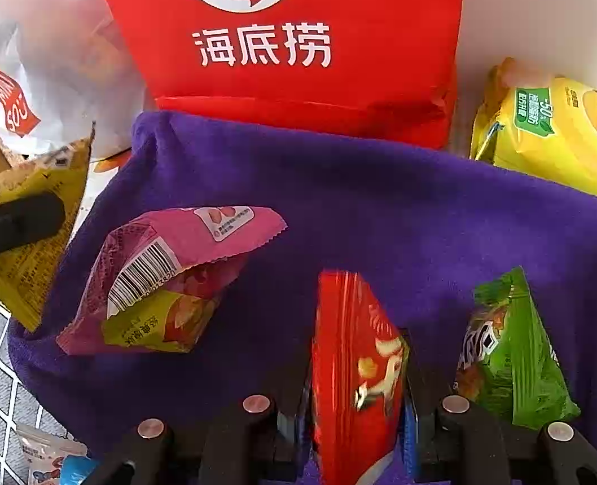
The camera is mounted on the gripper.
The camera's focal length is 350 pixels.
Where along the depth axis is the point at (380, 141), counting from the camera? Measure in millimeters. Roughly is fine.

188

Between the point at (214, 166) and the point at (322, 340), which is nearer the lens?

point at (322, 340)

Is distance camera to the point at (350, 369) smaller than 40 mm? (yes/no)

no

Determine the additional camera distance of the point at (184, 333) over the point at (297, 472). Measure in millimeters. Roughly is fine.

76

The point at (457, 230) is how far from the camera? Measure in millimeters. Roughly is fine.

177

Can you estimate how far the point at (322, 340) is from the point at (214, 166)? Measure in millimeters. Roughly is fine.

184

